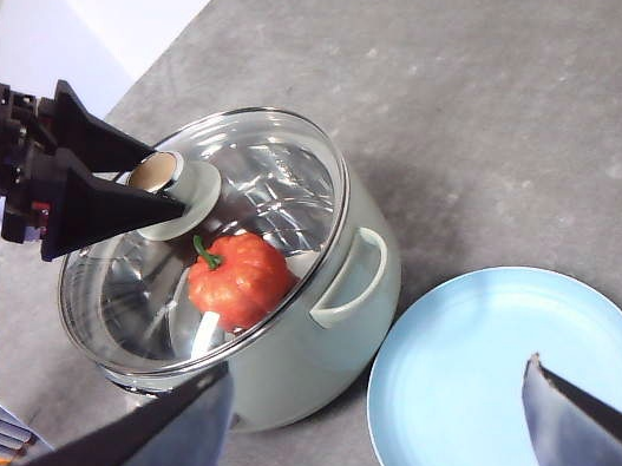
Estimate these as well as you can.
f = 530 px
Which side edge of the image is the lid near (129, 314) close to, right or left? Left.
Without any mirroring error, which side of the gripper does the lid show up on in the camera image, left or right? Left.
